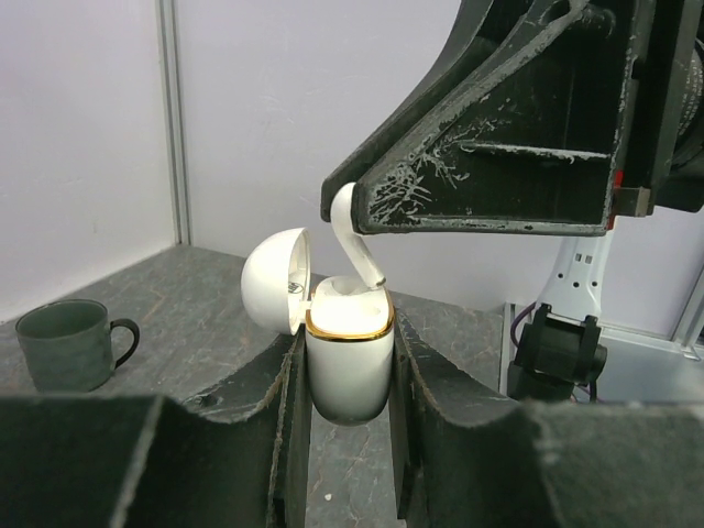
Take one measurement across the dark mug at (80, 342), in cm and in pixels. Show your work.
Actual size ≈ 11.4 cm
Opposite edges: (66, 300), (96, 386)
Size in pixels = √((96 - 66)² + (386 - 300)²) = 91 px
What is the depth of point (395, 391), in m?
0.11
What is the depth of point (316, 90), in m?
0.80
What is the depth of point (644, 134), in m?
0.14
